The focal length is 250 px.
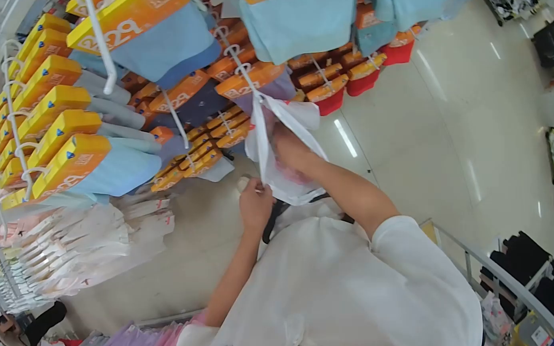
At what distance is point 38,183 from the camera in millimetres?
204

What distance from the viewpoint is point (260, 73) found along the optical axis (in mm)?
434

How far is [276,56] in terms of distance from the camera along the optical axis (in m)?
0.31

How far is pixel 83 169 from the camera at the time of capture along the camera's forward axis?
236mm

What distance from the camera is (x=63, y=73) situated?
0.21 metres

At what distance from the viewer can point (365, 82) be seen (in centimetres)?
81.8

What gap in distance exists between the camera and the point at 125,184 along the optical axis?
13.36 inches

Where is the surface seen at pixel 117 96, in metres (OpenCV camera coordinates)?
(-0.257, -0.130, 0.325)

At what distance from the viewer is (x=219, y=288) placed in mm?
444

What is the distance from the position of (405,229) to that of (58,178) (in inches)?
18.59

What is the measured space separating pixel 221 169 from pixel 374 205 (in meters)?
0.59

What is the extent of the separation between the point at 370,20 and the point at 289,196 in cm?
44.8

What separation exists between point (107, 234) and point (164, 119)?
0.43 m

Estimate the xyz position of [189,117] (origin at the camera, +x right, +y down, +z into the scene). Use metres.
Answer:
(-0.220, -0.145, 0.587)

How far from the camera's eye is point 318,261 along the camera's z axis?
35.1 cm

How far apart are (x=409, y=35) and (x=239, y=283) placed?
0.89 m

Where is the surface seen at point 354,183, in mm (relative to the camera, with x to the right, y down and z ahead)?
(146, 19, 441)
